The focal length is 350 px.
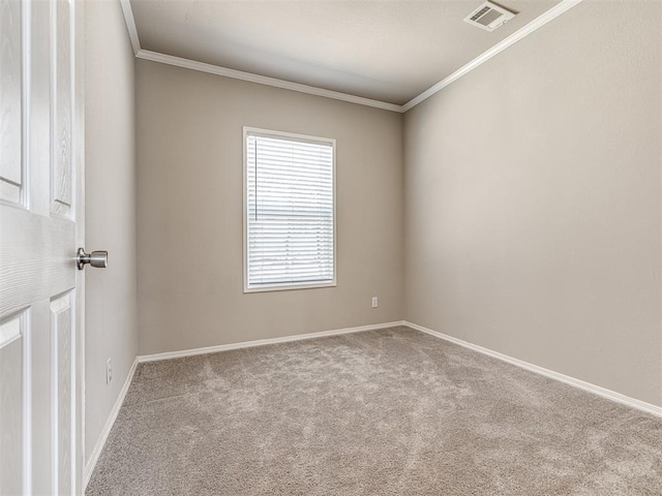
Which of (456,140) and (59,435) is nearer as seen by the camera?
(59,435)

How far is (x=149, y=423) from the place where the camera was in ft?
6.42

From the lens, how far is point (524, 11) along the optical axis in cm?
254

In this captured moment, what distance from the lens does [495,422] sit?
1953mm

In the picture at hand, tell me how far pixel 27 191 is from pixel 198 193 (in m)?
2.70

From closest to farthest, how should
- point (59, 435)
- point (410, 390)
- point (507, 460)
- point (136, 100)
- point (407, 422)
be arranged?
point (59, 435) → point (507, 460) → point (407, 422) → point (410, 390) → point (136, 100)

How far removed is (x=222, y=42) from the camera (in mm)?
2887

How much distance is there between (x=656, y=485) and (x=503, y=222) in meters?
1.97

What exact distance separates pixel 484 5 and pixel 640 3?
895mm

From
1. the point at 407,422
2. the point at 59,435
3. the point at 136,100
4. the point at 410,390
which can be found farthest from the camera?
the point at 136,100

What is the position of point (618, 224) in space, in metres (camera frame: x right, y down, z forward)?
(1.83, -0.15, 2.21)

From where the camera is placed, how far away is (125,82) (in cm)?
251

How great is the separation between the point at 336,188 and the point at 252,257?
3.93 ft

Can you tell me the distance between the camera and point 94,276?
1.66 meters

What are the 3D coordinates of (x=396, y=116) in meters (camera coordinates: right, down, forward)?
(0.80, -1.61, 4.21)

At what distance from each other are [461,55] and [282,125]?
5.88 feet

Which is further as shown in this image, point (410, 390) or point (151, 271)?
point (151, 271)

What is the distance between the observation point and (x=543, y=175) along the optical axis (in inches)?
104

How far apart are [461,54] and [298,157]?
5.89ft

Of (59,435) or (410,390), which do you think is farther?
(410,390)

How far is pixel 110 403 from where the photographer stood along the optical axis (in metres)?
1.92

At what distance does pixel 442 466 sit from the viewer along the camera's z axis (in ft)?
5.16

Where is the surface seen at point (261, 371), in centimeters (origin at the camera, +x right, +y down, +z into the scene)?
(-56, 99, 276)
